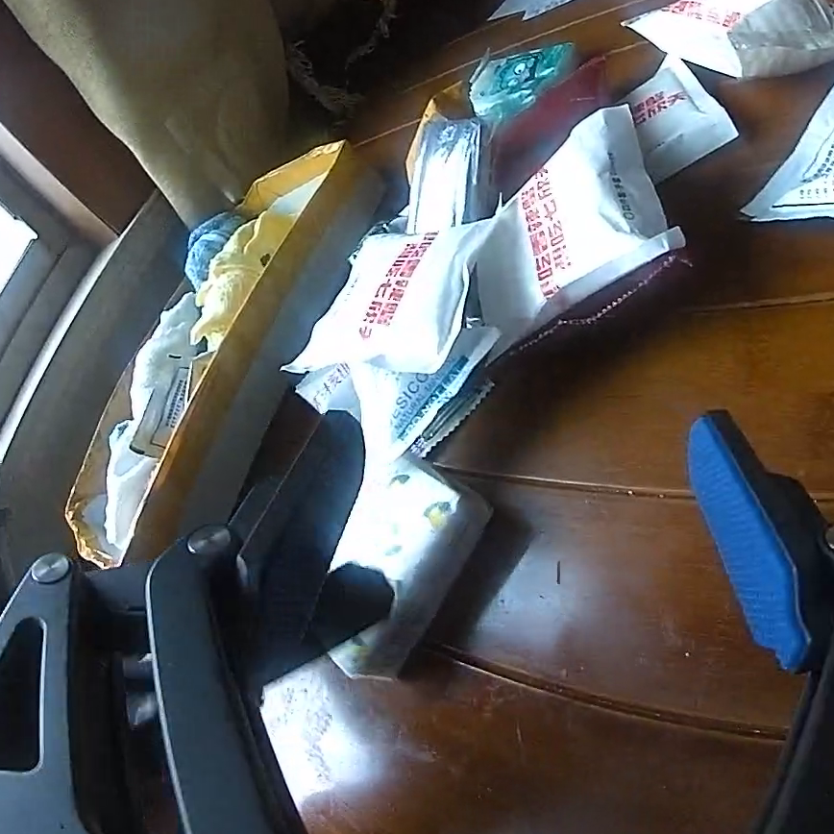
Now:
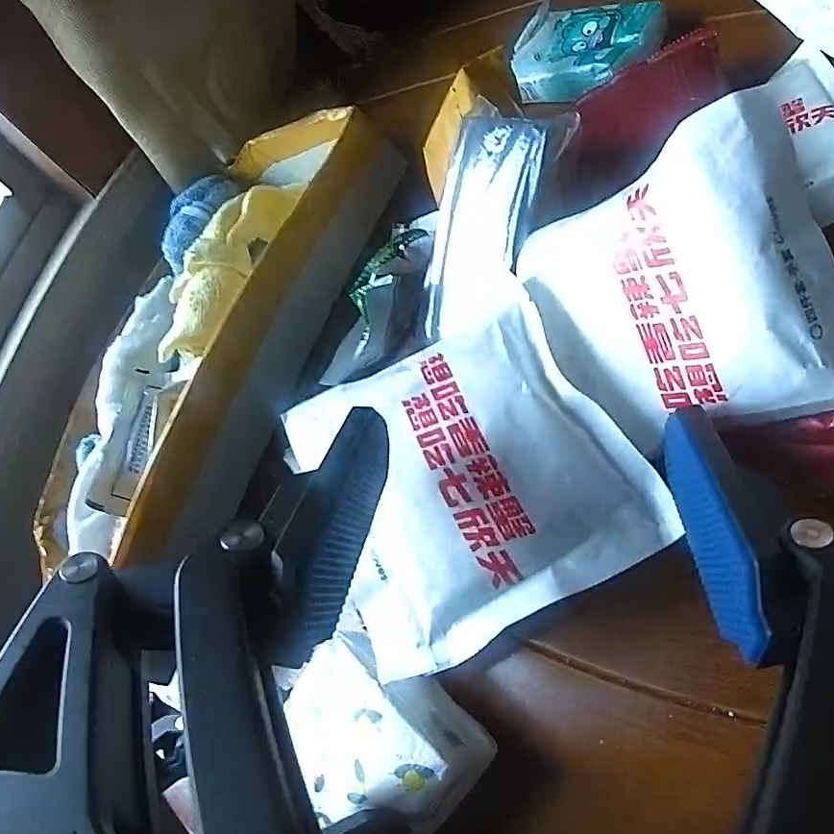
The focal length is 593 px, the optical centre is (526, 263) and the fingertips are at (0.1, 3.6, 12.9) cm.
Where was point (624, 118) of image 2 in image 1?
[540, 125]
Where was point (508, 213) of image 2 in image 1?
[460, 184]
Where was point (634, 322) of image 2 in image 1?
[529, 233]
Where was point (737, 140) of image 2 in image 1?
[594, 123]
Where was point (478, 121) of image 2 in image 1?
[435, 124]
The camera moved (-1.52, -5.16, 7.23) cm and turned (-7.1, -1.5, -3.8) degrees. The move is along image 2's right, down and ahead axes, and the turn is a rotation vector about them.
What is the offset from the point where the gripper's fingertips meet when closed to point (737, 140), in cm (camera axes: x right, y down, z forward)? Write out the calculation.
Same point in image 1: (594, 123)
Lens distortion: too large to triangulate
Depth ≈ 11.8 cm
Right of the camera ≈ 4.5 cm
Down from the camera ≈ -2.6 cm
Offset = (right, down, depth) - fingertips = (4.5, -2.6, 11.8) - (0.1, 3.6, 12.9) = (4.4, -6.2, -1.1) cm
Between the fingers? no
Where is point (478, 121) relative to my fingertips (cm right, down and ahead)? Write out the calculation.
Same point in image 1: (435, 124)
Lens distortion: small
Without the rotation = (435, 124) rotated by (7.1, 1.5, 3.8) degrees = (460, 39)
Shift in y = 39 - 121 = -82 px
Pixels from centre = 39 - 263 = -224 px
Depth = (focal length * move down - pixels from centre * move ahead) / shift = (593 * (-5.16) - (-224) * 7.23) / (-82) = (-3059.88 - (-1619.52)) / (-82) = -1440.36 / (-82) = 17.6 cm
Right of the camera = (x - centre x) * depth / focal length = (478 - 526) * 17.6 / 593 = -1.4 cm
Down from the camera = (y - centre y) * depth / focal length = (121 - 263) * 17.6 / 593 = -4.2 cm
Offset = (right, down, depth) - fingertips = (-1.4, -4.2, 17.6) - (0.1, 3.6, 12.9) = (-1.5, -7.8, 4.7) cm
Between the fingers? no
